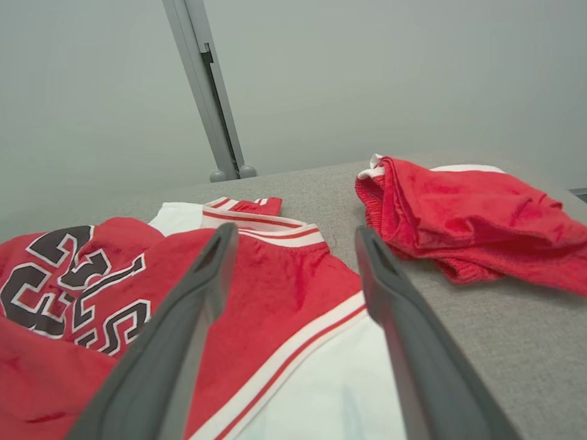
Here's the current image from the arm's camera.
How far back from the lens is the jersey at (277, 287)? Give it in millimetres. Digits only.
216

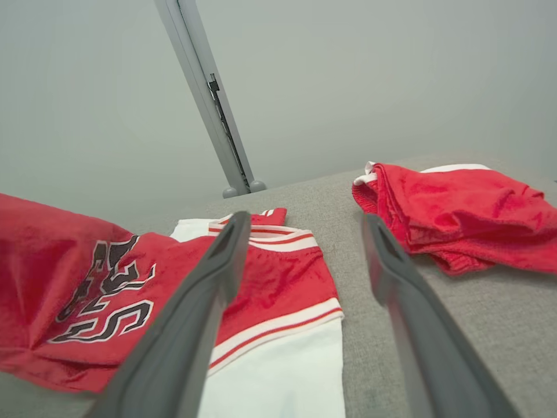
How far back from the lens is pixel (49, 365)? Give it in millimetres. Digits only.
200

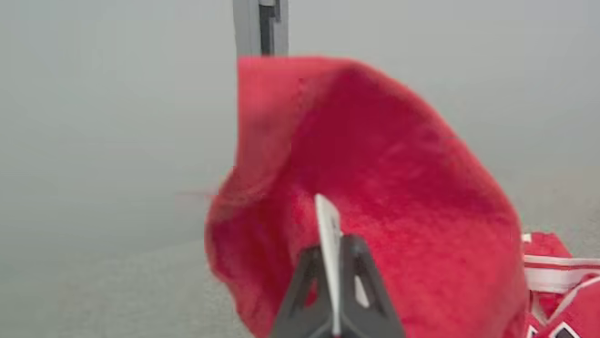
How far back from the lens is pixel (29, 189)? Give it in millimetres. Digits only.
565

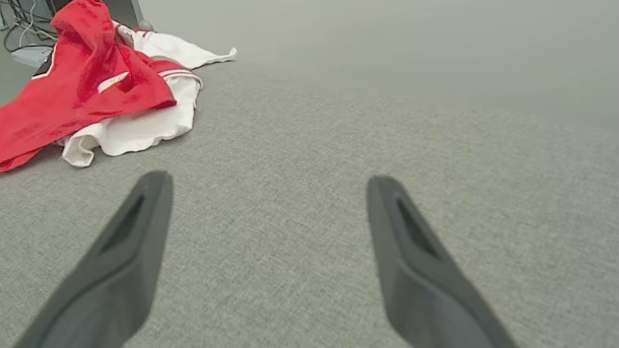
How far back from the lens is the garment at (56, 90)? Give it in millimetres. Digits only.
422

